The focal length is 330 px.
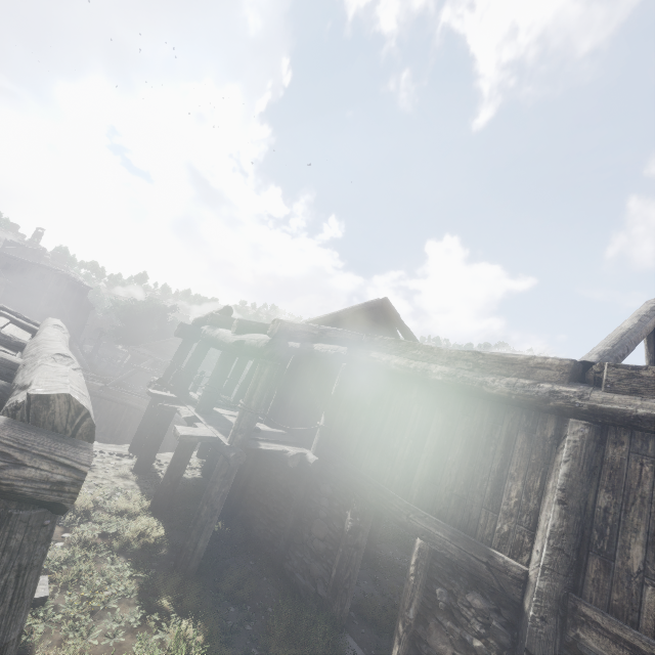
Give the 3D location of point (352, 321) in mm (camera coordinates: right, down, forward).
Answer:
(1104, -248, 14414)

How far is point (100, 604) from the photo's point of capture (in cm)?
489

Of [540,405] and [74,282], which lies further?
[74,282]

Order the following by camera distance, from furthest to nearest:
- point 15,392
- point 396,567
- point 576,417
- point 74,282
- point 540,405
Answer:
1. point 74,282
2. point 396,567
3. point 540,405
4. point 576,417
5. point 15,392

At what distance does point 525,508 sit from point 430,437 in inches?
68.6

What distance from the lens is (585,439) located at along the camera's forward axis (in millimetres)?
4262

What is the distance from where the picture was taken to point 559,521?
4078mm

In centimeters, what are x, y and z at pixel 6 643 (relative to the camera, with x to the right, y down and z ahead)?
(-191, 188, 195)

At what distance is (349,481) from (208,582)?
319 centimetres

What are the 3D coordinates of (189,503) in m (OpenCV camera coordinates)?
(-3.72, 4.74, 8.85)

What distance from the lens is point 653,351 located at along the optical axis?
337 inches

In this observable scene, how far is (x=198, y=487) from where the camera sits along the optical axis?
9.68m

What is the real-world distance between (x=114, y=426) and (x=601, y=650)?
27027 mm

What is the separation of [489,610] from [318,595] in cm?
324

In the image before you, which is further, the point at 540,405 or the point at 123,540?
the point at 123,540

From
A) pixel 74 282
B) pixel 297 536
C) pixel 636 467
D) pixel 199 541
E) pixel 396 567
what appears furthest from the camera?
pixel 74 282

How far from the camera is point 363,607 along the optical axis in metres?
6.69

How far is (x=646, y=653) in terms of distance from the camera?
10.8 feet

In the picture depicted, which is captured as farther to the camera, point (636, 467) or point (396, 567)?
point (396, 567)

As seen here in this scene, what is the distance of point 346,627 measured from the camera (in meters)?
6.11

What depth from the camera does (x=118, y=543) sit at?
6207mm

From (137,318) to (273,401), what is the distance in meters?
52.4

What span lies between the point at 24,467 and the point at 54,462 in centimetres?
14
